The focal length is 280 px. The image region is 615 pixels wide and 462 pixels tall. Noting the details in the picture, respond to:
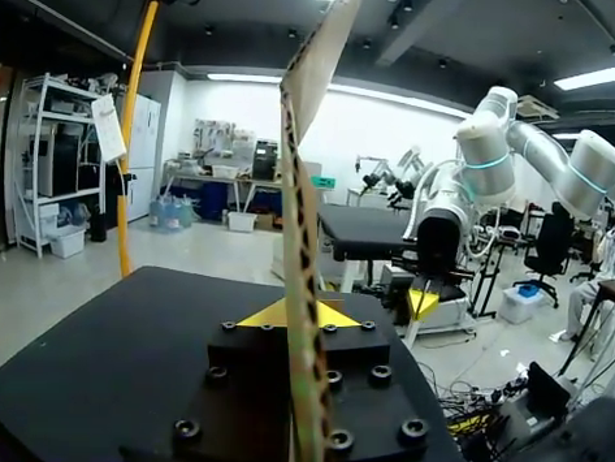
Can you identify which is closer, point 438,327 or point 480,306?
point 438,327

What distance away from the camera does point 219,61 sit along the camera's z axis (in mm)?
3927

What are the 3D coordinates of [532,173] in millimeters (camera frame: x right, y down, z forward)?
(5095, -1092, 4557)

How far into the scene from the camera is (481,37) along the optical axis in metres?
2.607

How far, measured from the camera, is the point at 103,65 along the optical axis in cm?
297.3

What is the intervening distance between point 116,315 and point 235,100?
4815 mm

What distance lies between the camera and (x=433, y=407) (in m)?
0.332

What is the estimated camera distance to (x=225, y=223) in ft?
13.870

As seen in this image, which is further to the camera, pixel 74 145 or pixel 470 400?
pixel 74 145

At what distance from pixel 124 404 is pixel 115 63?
5130 mm

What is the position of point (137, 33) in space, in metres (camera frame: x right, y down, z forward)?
(-2.602, -2.910, 2.741)

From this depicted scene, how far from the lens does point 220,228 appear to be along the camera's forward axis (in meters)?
3.963

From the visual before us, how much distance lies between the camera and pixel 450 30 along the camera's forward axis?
108.32 inches

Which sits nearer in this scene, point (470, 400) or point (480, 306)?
point (470, 400)

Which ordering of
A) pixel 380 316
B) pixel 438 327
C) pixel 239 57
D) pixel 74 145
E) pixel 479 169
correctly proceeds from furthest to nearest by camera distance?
pixel 239 57 > pixel 74 145 > pixel 438 327 > pixel 380 316 > pixel 479 169

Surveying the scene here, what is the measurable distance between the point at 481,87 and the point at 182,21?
5.753 metres

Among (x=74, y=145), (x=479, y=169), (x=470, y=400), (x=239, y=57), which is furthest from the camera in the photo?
(x=239, y=57)

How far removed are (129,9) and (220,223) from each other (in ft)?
11.890

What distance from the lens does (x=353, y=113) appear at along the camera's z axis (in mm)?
4539

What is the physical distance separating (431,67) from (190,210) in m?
4.867

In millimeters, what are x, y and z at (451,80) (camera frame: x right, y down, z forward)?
(2795, -2771, 4117)

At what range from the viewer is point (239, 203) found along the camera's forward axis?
4.385 meters

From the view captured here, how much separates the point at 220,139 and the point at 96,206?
2.527 m
